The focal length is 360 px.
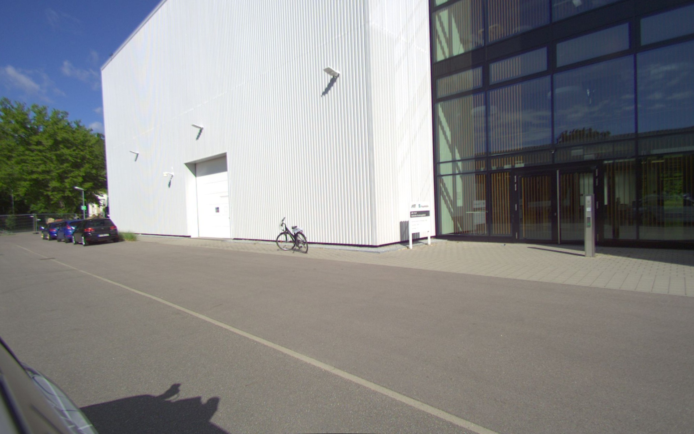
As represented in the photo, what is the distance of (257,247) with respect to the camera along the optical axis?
1454 cm

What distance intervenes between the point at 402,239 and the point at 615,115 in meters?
7.22

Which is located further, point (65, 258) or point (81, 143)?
point (81, 143)

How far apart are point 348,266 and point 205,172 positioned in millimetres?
14835

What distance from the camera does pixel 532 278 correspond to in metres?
6.66

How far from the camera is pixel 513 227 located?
12483 mm

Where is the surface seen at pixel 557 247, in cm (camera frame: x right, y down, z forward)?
(646, 91, 1081)

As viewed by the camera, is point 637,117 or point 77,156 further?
point 77,156

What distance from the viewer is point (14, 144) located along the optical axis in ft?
131

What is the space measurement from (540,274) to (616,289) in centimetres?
137

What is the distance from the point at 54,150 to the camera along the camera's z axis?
4464 centimetres

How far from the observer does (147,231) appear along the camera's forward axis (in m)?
26.1

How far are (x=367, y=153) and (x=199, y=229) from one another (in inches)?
556

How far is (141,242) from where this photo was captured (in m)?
21.2

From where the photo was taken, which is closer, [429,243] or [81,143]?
[429,243]

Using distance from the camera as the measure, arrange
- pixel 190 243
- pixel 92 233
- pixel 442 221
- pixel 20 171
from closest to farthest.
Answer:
pixel 442 221, pixel 190 243, pixel 92 233, pixel 20 171

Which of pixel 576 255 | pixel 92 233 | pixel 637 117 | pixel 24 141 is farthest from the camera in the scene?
pixel 24 141

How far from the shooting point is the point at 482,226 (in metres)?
13.3

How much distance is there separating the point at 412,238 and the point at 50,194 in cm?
4572

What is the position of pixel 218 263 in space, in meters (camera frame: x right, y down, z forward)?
(-3.76, 1.40, 11.03)

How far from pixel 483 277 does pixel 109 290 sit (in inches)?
304

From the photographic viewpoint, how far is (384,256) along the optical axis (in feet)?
34.3

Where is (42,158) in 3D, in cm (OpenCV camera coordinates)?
(-3512, -658, 4233)
